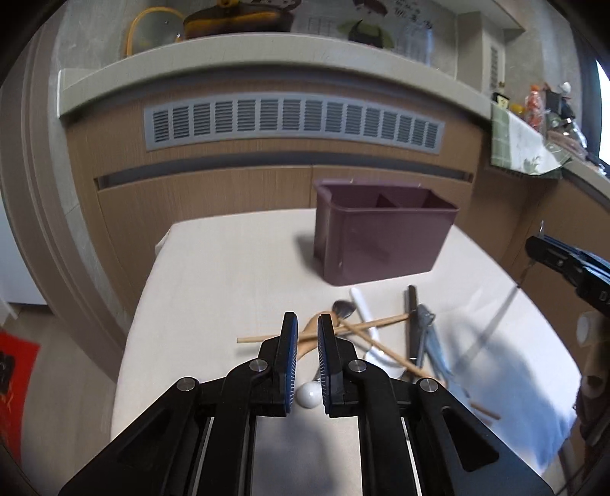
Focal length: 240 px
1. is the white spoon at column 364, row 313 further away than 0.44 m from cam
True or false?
false
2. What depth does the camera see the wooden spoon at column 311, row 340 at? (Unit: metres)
approx. 0.217 m
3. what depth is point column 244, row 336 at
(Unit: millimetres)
approx. 220 mm
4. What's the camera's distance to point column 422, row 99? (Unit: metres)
approx. 0.353 m
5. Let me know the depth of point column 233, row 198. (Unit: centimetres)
approx. 40.9 cm
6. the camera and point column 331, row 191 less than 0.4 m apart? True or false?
true
